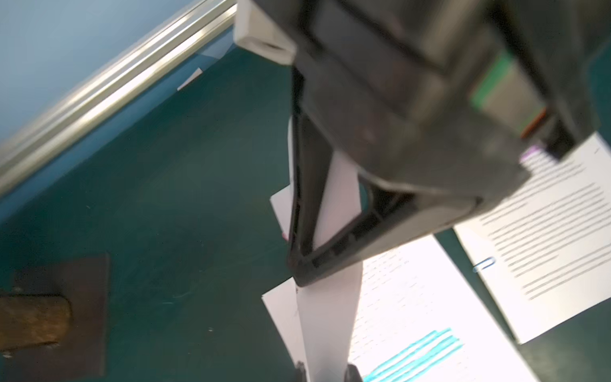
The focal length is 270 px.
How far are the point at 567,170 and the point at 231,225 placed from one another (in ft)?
1.398

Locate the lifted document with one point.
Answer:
(329,325)

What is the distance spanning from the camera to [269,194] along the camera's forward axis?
0.364m

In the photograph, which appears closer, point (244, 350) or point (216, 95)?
point (244, 350)

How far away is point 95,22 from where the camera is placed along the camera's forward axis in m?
0.347

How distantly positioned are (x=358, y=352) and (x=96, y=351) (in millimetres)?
323

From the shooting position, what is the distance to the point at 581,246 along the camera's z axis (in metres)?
0.281

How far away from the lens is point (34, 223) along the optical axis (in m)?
0.410

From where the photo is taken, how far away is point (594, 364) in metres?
0.243

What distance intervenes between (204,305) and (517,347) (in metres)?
0.363

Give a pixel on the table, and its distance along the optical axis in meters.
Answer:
(153, 207), 0.387 meters

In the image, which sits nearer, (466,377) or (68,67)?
(466,377)

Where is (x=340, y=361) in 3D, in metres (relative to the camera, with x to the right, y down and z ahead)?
(0.013, 0.060, 0.095)

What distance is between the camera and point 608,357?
0.243 meters

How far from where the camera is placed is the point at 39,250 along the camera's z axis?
395 mm

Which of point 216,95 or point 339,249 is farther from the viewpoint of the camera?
point 216,95

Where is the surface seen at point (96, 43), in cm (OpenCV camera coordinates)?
(-24.8, -16.2, 35.8)

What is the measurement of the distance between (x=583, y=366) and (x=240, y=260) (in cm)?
39.6

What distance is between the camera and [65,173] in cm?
42.4
